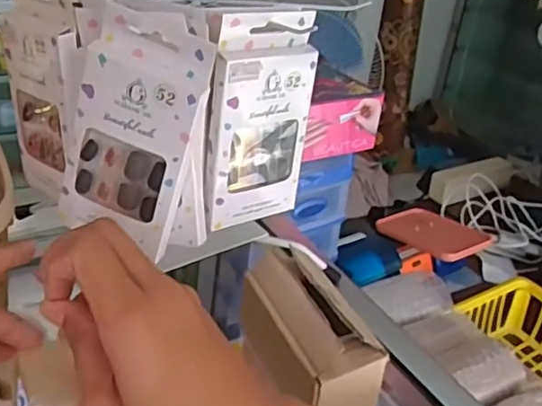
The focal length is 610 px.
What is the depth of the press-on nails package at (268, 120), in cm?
39.2
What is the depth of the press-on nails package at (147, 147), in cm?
34.8
